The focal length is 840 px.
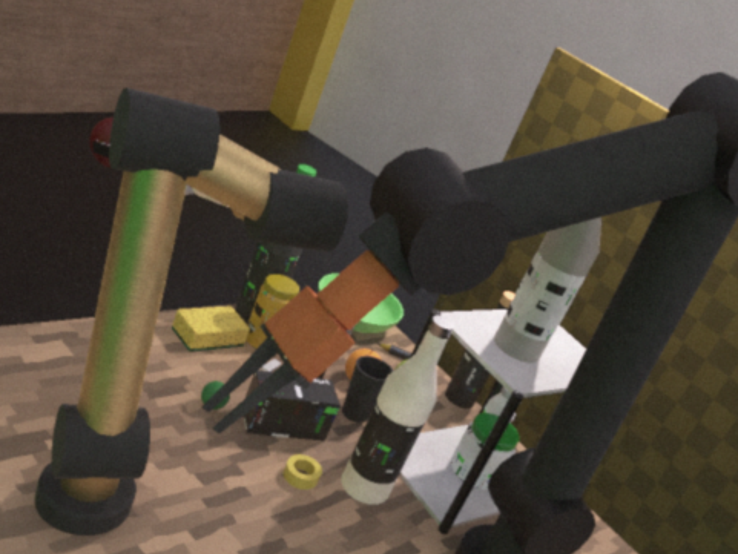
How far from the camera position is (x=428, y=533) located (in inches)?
47.21

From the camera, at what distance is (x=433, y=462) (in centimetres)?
133.7

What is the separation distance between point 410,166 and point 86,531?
0.57 meters

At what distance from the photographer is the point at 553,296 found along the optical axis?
3.741 feet

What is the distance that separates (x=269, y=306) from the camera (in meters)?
1.41

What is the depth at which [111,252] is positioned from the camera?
0.92 meters

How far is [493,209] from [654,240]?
231mm

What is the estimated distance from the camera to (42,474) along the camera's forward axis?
1.01 meters

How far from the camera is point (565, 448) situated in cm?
102.2

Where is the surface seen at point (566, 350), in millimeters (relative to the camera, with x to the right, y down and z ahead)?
(306, 114, 1274)

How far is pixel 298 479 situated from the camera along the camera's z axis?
1.18m

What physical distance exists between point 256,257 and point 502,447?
530 mm

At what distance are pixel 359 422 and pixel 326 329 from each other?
59.3 centimetres

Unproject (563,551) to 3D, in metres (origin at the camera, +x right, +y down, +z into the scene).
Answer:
(0.259, 0.366, 1.088)

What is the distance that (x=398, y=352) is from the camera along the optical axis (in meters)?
1.58

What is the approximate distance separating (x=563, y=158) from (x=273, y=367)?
2.423ft

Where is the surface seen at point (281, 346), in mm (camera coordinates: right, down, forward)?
(-85, 68, 828)
